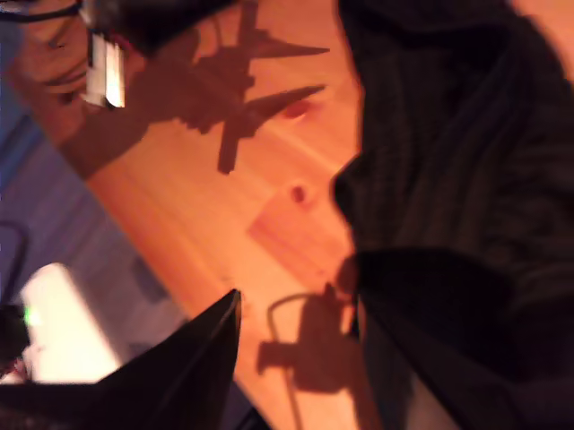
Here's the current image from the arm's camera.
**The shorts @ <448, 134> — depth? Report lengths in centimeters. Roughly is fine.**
It's about 29cm away.

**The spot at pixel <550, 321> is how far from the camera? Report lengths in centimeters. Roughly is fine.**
Somewhere near 24cm.

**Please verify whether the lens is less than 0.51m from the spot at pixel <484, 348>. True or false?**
true

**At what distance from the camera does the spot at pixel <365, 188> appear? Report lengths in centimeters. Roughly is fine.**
It's roughly 32cm from the lens.

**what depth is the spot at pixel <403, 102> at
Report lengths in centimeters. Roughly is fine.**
About 34cm.

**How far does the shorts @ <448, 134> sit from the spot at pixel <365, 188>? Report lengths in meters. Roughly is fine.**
Roughly 0.07m.

